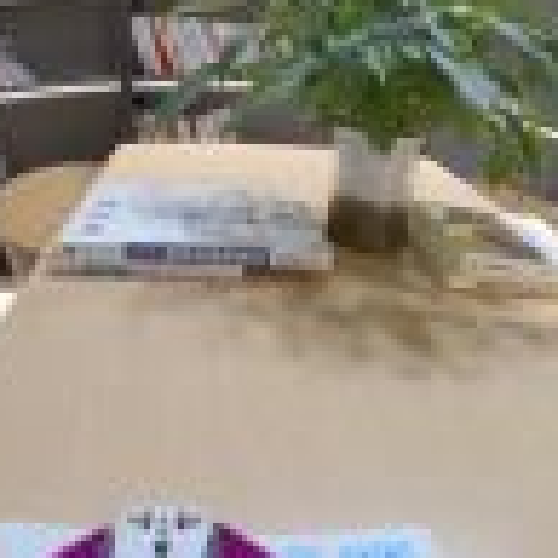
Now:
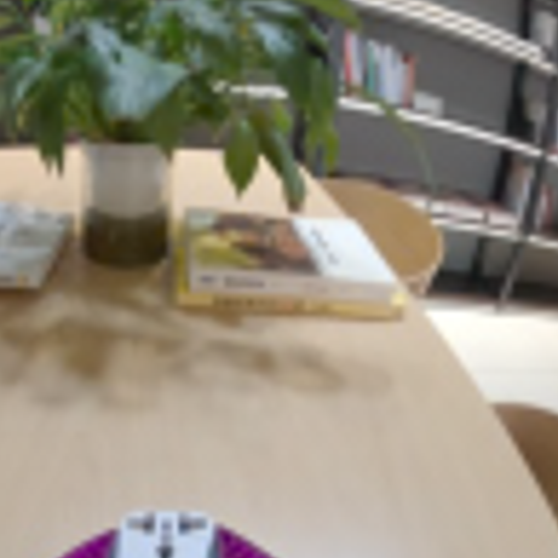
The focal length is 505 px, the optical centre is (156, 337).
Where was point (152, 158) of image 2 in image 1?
[408, 151]
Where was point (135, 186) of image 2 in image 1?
[387, 178]
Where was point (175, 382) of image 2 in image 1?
[491, 353]
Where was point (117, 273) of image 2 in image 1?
[374, 258]
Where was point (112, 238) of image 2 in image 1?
[369, 226]
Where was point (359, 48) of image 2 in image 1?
hidden
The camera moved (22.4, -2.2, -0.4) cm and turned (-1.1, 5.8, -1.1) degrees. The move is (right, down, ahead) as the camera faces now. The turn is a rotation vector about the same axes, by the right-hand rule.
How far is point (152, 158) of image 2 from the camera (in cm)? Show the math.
Match in image 1: (408, 151)
Lens distortion: too large to triangulate
Estimated depth ≈ 47.4 cm
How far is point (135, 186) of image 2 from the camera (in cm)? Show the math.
Match in image 1: (387, 178)
Lens distortion: too large to triangulate
Estimated depth ≈ 48.8 cm
